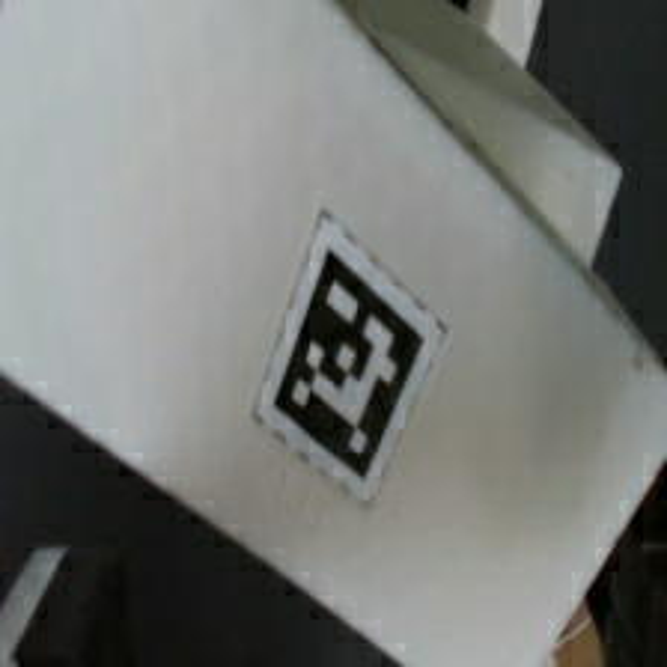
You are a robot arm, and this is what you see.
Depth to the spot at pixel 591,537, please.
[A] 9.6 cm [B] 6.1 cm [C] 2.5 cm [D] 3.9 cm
A
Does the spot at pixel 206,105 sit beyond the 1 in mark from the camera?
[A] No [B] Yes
B
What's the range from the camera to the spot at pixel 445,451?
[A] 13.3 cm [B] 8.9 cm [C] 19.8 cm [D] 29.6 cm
B
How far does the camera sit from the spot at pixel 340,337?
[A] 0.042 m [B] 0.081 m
B
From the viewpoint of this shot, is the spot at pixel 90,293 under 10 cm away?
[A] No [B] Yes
B
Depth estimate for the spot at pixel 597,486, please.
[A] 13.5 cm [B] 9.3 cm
B
